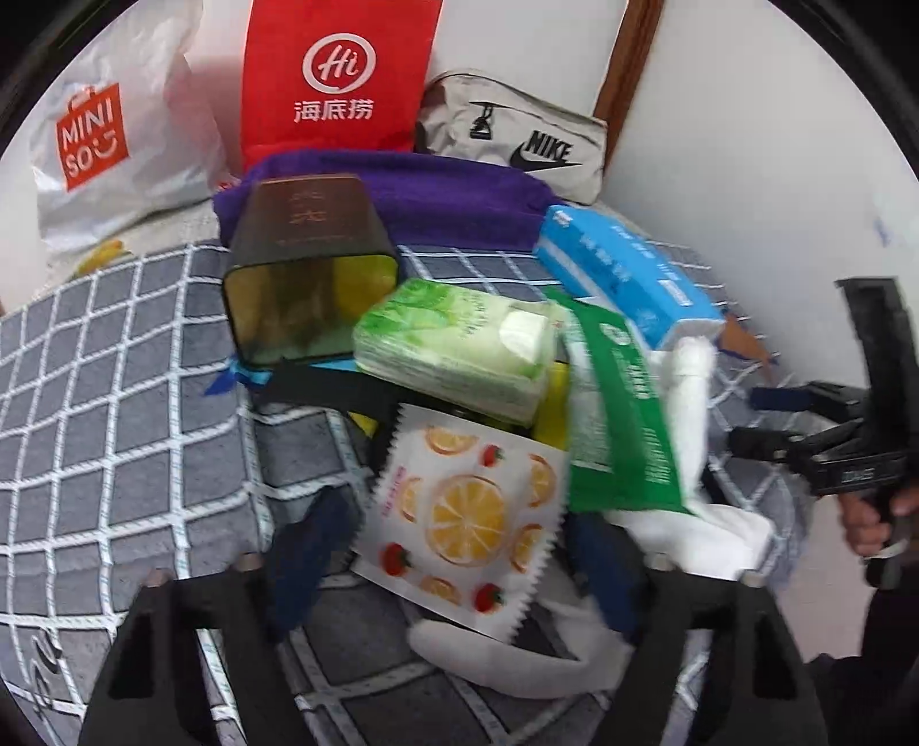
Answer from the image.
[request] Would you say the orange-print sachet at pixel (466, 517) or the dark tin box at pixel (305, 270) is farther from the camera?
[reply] dark tin box
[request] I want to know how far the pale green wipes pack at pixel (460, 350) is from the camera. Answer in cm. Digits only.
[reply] 12.2
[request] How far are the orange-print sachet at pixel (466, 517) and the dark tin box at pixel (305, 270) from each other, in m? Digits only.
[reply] 0.113
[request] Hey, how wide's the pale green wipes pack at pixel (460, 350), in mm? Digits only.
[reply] 74
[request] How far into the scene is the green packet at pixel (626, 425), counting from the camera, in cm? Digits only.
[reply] 12.1
